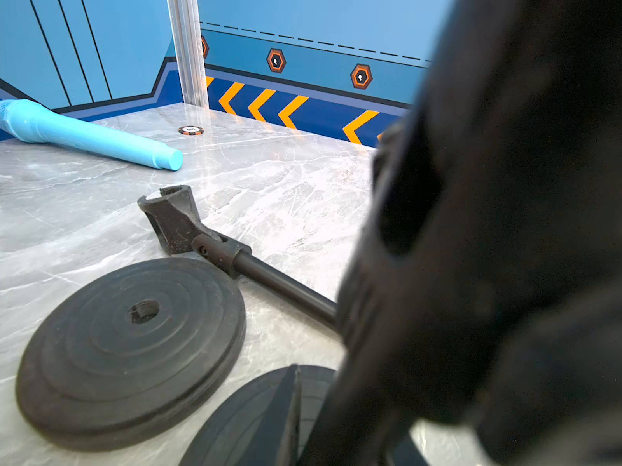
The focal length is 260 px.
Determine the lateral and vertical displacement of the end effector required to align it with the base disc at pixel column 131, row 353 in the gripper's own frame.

The gripper should go 10.5 centimeters left and 2.9 centimeters down.

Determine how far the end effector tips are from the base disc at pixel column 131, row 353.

11.4 centimeters in a straight line.

